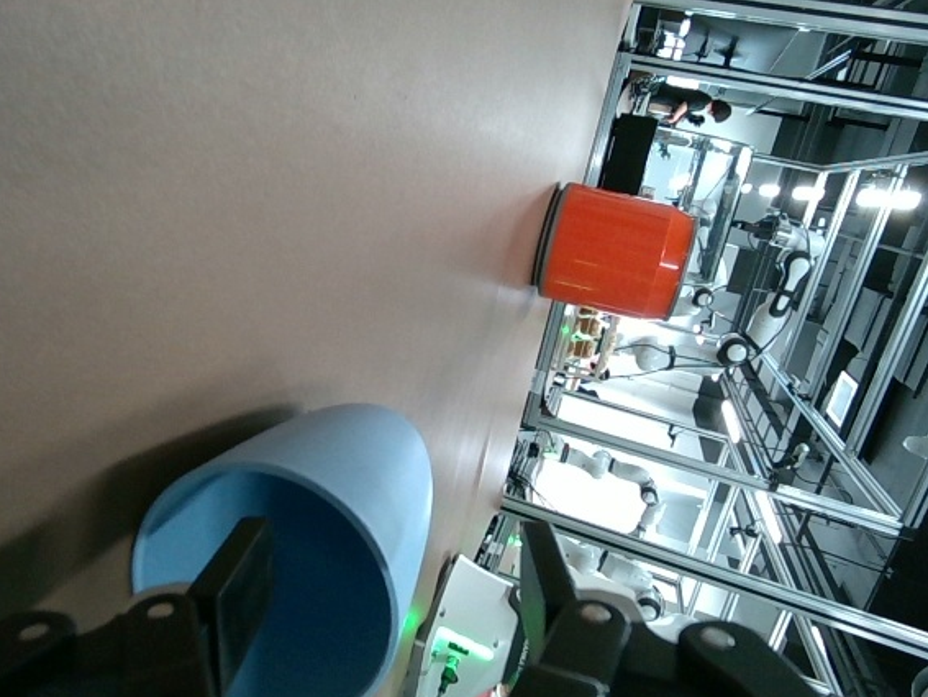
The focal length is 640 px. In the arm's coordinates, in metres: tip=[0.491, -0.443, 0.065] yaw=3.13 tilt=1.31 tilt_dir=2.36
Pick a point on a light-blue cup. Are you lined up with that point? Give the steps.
Light-blue cup: pixel (338, 476)
Spot straight below the gripper: (388, 569)
Error right in the picture ≈ 0.015 m (measured parallel to the ground, though from here the point appears left of the landing spot)
Error up in the picture ≈ 0.012 m
Picture right, in the arm's axes = (cos(yaw), sin(yaw)) = (cos(3.13), sin(3.13)) = (-1.000, 0.012)
Picture up, in the arm's axes = (-sin(yaw), cos(yaw)) = (-0.012, -1.000)
Move = error right × picture right + error up × picture up = 0.015 × (-1.000, 0.012) + 0.012 × (-0.012, -1.000) = (-0.015, -0.012) m
Target = tip + move = (0.491, -0.443) + (-0.015, -0.012) = (0.476, -0.455) m
Distance to move = √((-0.015)² + (-0.012)²) = 0.019 m
Lined up (within 0.02 m)? 0.019 < 0.02, so yes
